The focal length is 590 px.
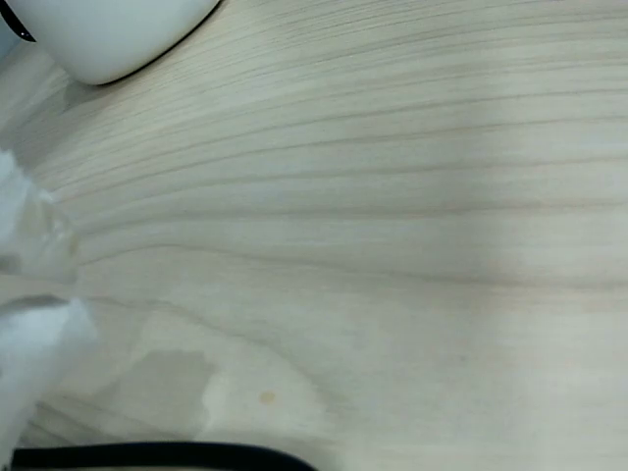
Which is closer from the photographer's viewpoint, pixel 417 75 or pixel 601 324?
pixel 601 324

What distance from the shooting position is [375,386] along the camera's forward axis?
7.8 centimetres

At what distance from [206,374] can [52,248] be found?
80mm

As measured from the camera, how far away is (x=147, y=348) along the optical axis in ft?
0.335

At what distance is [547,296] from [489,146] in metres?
0.032

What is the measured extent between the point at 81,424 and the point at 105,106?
0.130m

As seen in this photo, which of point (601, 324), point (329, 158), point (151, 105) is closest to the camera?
point (601, 324)

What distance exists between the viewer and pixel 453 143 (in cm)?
9.9

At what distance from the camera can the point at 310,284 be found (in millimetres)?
94

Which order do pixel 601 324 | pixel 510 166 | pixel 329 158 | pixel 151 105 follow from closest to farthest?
pixel 601 324 → pixel 510 166 → pixel 329 158 → pixel 151 105

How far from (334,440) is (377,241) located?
3.3 cm

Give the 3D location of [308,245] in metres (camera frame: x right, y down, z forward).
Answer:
(-0.006, -0.001, 0.100)

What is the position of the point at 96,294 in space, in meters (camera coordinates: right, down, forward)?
(-0.055, 0.010, 0.120)

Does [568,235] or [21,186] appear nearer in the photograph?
[568,235]

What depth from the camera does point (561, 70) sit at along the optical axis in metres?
0.099

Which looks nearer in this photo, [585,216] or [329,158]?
[585,216]

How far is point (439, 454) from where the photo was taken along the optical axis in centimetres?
6.8

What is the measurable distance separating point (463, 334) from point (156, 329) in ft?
0.192

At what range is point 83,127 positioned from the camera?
0.188 meters

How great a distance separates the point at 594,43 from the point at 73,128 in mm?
180

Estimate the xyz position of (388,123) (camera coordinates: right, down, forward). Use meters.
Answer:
(0.009, -0.024, 0.111)

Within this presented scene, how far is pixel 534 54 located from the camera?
105 mm

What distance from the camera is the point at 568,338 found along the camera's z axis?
69 millimetres
